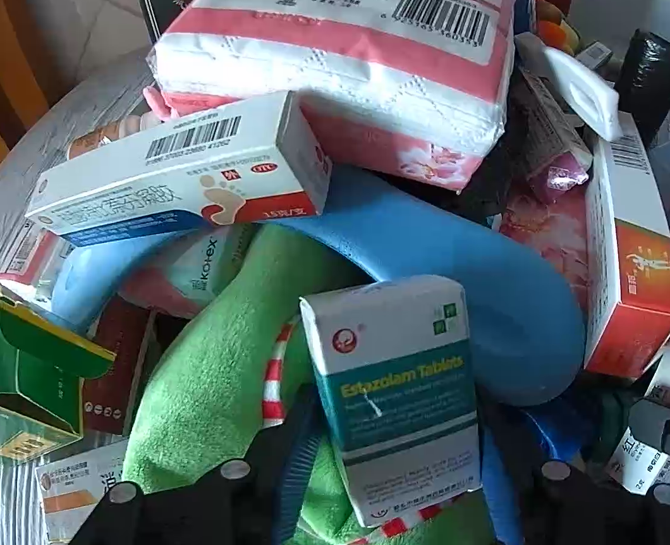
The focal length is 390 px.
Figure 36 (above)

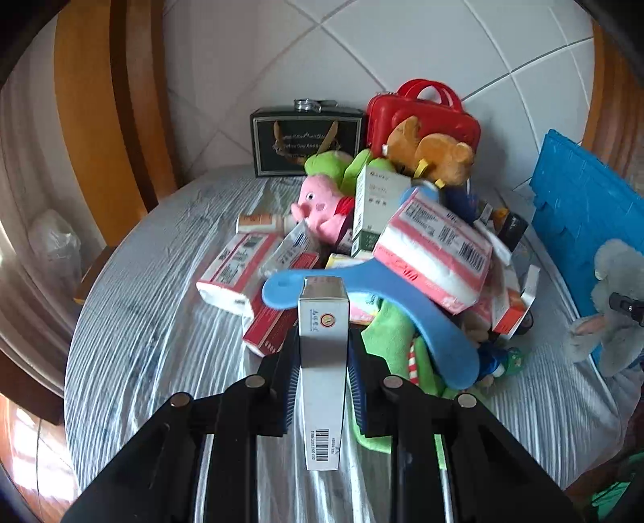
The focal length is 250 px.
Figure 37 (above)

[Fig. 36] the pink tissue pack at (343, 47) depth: 0.11 m
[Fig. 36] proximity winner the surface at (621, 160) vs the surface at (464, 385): The surface at (464, 385)
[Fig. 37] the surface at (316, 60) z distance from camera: 0.43 m
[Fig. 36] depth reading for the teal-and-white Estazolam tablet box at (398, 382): 0.09 m
